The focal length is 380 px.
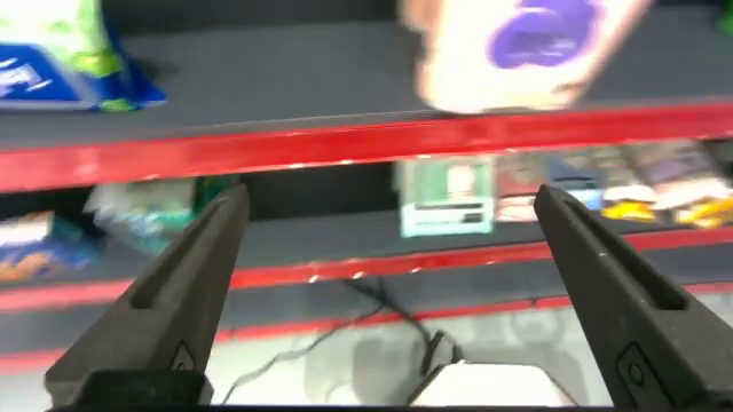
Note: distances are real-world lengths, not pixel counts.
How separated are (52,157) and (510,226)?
683 mm

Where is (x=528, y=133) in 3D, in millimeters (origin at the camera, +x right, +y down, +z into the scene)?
(155, -74, 358)

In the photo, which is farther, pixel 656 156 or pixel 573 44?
pixel 656 156

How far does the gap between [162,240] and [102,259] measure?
0.148m

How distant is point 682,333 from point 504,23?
246 millimetres

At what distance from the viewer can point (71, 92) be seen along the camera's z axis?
306mm

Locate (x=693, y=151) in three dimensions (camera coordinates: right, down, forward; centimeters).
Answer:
(65.4, -11.8, 74.7)

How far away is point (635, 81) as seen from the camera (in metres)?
0.356

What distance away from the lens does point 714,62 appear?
0.374 meters

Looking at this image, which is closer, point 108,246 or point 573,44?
point 573,44

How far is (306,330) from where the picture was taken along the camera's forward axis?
0.937 m

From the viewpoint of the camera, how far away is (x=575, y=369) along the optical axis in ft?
3.431

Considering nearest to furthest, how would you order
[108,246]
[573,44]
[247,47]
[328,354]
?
[573,44] < [247,47] < [108,246] < [328,354]

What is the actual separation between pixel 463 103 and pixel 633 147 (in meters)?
0.673

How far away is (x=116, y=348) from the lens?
0.070 m

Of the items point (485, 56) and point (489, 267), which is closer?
point (485, 56)

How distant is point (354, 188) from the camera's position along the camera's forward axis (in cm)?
74.1

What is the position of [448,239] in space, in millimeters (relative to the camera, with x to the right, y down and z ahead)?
(154, 54, 704)

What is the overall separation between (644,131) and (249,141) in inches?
15.05

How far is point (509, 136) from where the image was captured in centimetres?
35.9

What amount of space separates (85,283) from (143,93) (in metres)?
0.456

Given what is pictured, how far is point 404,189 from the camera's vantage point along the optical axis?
2.219 feet

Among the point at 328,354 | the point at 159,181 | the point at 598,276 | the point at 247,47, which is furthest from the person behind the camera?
the point at 328,354
